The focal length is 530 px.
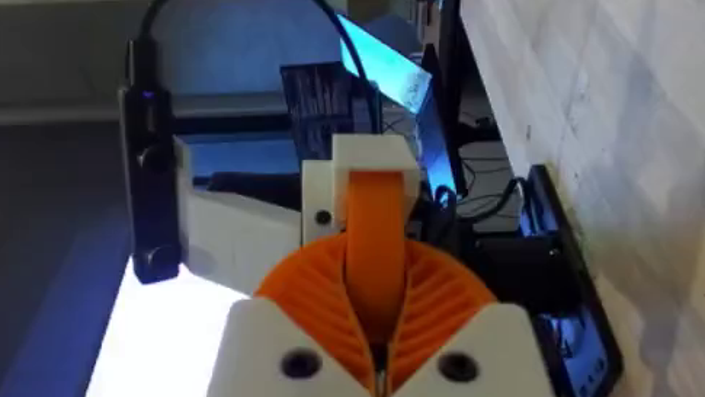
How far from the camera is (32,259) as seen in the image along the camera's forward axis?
2777mm

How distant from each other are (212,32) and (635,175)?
3.789m

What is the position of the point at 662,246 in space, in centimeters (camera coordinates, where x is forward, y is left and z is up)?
(30.4, -18.0, -2.8)

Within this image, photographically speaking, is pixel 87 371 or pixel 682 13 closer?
pixel 682 13

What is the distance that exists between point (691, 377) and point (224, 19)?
382.2 cm

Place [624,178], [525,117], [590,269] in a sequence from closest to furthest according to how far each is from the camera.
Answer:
[624,178] → [590,269] → [525,117]

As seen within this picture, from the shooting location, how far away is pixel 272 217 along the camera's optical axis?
304mm

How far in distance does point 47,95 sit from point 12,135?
0.346 m

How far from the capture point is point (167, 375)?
92.86 inches

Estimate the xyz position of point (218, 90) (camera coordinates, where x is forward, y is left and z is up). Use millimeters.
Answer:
(3998, 990, 798)

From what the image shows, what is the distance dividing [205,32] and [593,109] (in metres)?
3.739

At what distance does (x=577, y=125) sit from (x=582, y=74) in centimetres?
3.9

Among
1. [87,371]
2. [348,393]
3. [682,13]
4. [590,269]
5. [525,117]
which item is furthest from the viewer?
[87,371]

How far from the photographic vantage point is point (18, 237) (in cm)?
287.3

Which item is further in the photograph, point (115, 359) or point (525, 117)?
point (115, 359)

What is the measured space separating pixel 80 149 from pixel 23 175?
1.144 feet

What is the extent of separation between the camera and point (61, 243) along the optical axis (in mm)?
2852

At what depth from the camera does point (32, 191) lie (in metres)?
3.104

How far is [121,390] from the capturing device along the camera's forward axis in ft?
7.562

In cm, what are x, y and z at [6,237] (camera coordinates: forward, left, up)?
(287.1, 184.7, -21.1)

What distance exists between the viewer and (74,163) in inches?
129.00

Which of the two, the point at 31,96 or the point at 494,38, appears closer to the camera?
the point at 494,38

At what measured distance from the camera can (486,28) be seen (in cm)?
73.3
